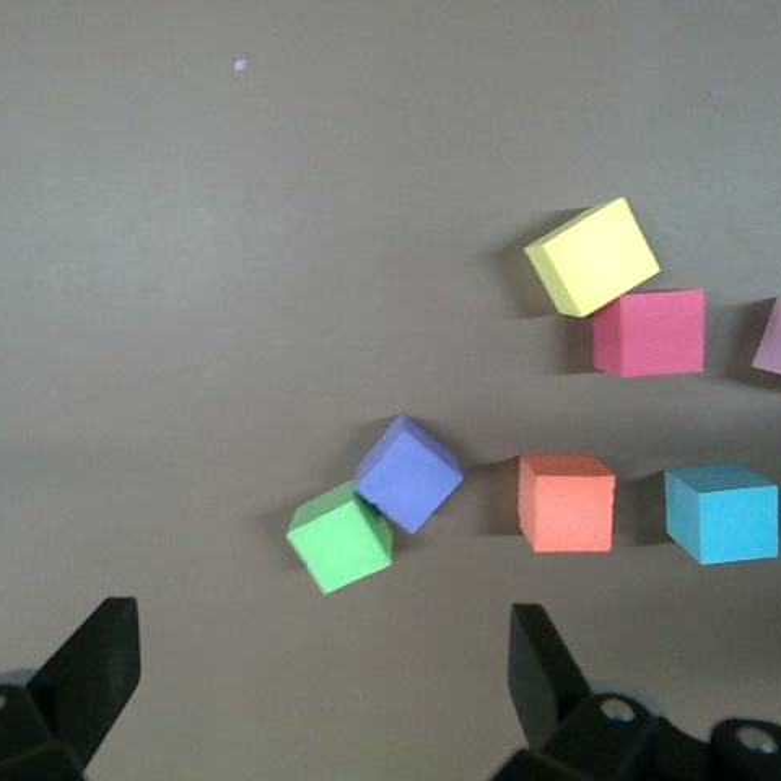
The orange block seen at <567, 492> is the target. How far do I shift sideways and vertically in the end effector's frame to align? Right 16.4 cm; down 3.7 cm.
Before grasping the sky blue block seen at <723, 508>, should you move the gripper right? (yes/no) Yes.
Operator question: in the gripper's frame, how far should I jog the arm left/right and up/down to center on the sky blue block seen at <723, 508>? Right 28.3 cm; down 5.0 cm.
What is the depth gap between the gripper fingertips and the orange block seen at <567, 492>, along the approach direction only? Roughly 31.3 cm.
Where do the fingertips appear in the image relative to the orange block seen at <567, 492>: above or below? Below.
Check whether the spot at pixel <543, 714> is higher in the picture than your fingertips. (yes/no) No.
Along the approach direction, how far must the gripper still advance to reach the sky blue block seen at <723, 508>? Approximately 31.0 cm.
